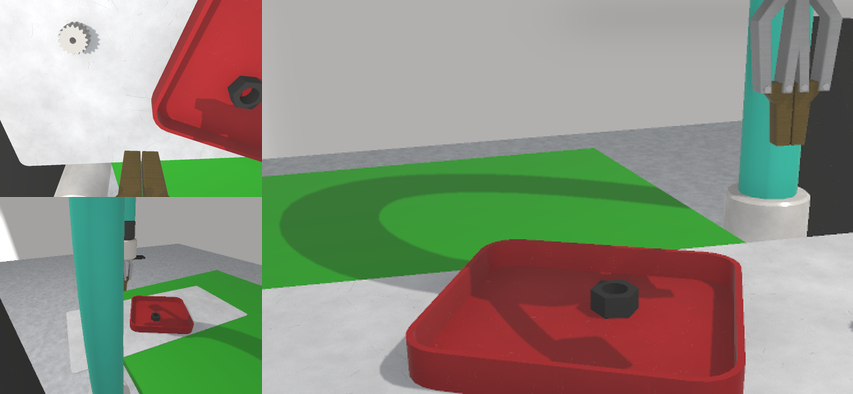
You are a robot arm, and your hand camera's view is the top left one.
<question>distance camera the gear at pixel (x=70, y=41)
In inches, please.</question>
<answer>roughly 8.5 inches</answer>
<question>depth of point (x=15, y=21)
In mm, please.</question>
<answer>roughly 222 millimetres</answer>
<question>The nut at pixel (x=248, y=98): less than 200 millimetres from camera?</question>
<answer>no</answer>
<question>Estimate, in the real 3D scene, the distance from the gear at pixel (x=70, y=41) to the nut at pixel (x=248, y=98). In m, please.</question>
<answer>roughly 0.205 metres</answer>
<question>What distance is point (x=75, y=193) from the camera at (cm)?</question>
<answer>roughly 33.5 centimetres</answer>
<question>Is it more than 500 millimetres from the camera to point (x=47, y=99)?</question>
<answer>no</answer>
